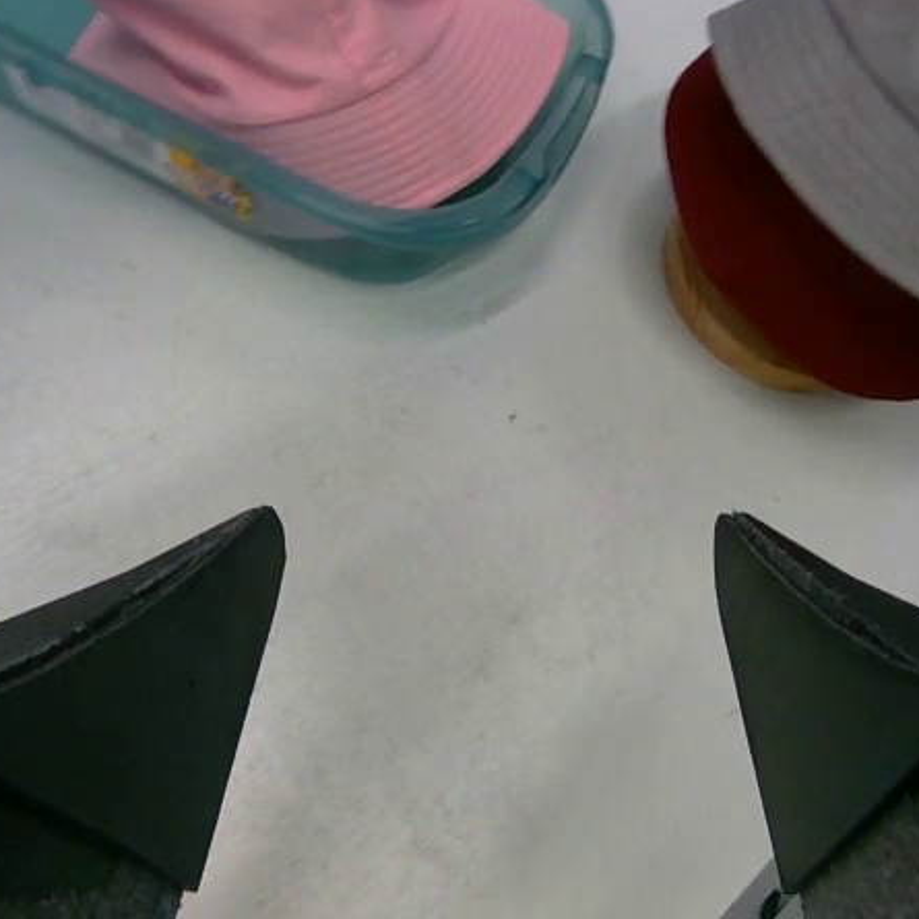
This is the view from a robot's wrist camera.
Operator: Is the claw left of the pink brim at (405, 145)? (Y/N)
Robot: N
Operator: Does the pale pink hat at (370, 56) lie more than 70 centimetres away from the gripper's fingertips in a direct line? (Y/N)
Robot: N
